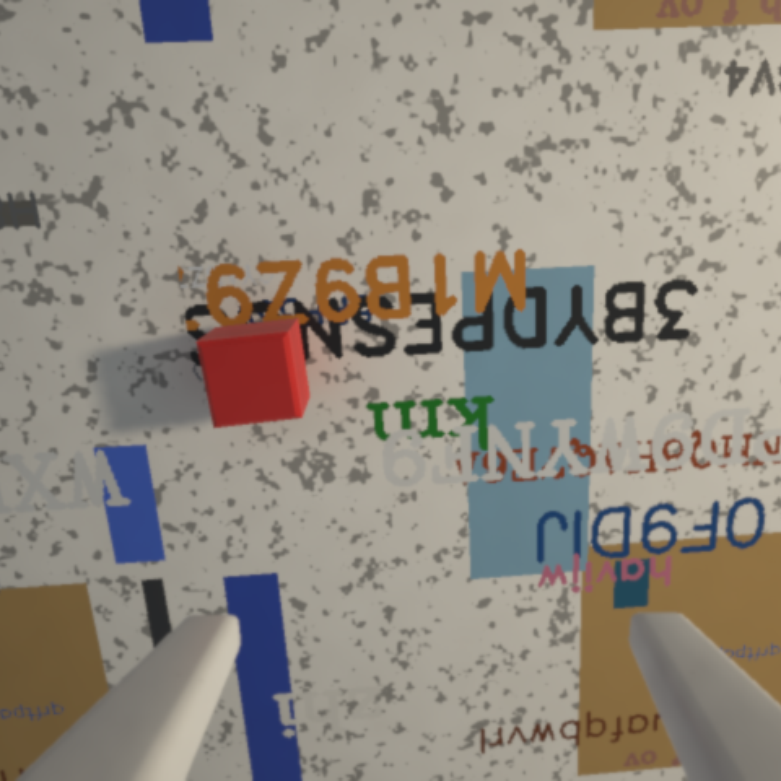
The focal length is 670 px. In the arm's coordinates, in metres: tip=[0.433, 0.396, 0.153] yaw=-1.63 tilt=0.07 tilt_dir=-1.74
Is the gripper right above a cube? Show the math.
Cube: pixel (254, 373)
Going straight down, the gripper lands at: (409, 416)
Gap right in the image ≈ -0.041 m
Gap up in the image ≈ 0.021 m
Image right, in the arm's axes = (cos(yaw), sin(yaw)) = (cos(-1.63), sin(-1.63)) = (-0.059, -0.998)
Image up, in the arm's axes = (-sin(yaw), cos(yaw)) = (0.998, -0.059)
Move = gap right × image right + gap up × image up = -0.041 × (-0.059, -0.998) + 0.021 × (0.998, -0.059) = (0.023, 0.040) m
Goal = tip + move = (0.433, 0.396) + (0.023, 0.040) = (0.456, 0.436) m
Length of the move = √(0.023² + 0.040²) = 0.046 m
Lined up (within 0.02 m)? 0.046 ≥ 0.02, so no
